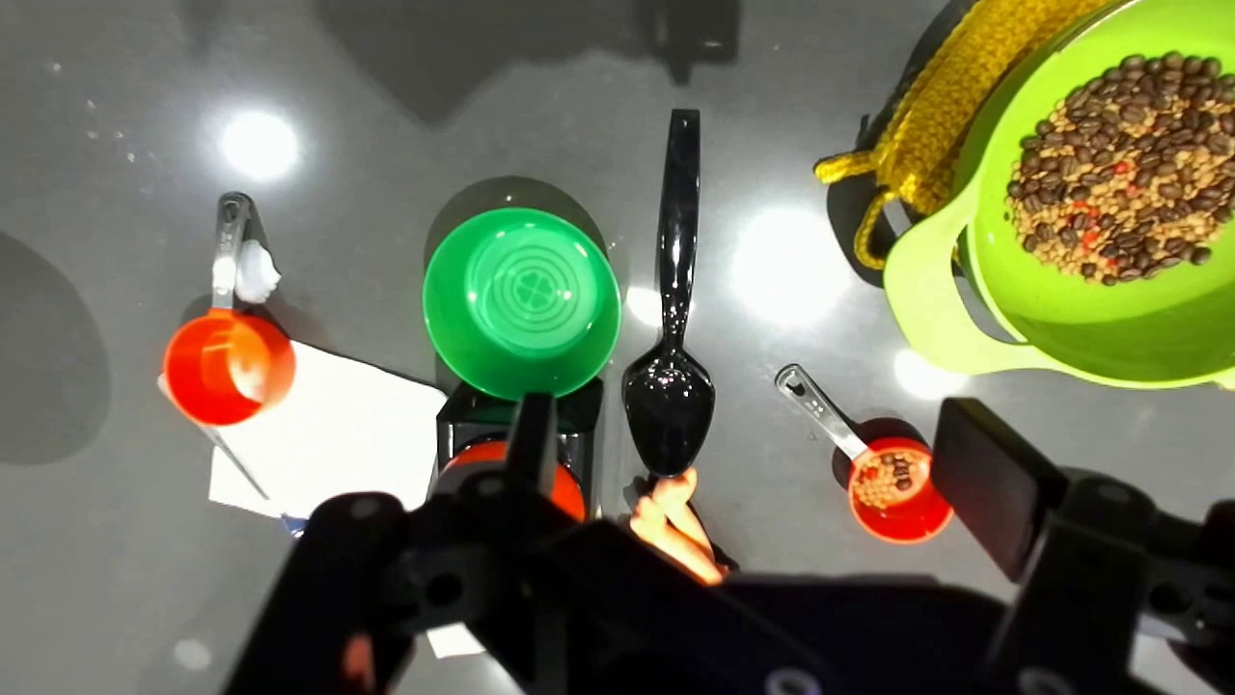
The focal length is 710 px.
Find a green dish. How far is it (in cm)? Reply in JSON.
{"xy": [521, 304], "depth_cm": 45.9}
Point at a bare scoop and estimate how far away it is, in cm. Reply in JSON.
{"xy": [229, 367], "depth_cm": 49.4}
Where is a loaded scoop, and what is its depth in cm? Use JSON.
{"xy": [907, 523], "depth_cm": 47.1}
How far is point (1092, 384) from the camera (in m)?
0.46
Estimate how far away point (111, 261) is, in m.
0.48
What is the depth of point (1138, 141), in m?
0.38
